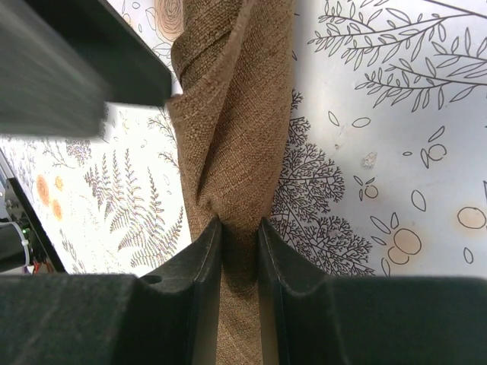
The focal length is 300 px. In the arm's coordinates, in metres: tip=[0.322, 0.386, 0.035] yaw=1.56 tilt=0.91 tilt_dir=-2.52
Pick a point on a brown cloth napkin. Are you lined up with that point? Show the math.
Brown cloth napkin: pixel (232, 53)
Where the gripper would land if lowered vertically: (263, 215)
Error right in the image ≈ 0.015 m (measured in the arm's xy plane; from this camera angle, the point appears left of the landing spot)
Error up in the image ≈ 0.073 m
Image right, in the arm's axes = (cos(yaw), sin(yaw)) = (cos(1.56), sin(1.56)) = (0.011, 1.000)
Image up, in the arm's axes = (-sin(yaw), cos(yaw)) = (-1.000, 0.011)
Move = error right × image right + error up × image up = 0.015 × (0.011, 1.000) + 0.073 × (-1.000, 0.011) = (-0.073, 0.016) m
Target = tip + move = (0.322, 0.386) + (-0.073, 0.016) = (0.249, 0.402) m
Distance to move = √((-0.073)² + 0.016²) = 0.075 m
Lined up (within 0.02 m)? 0.075 ≥ 0.02, so no
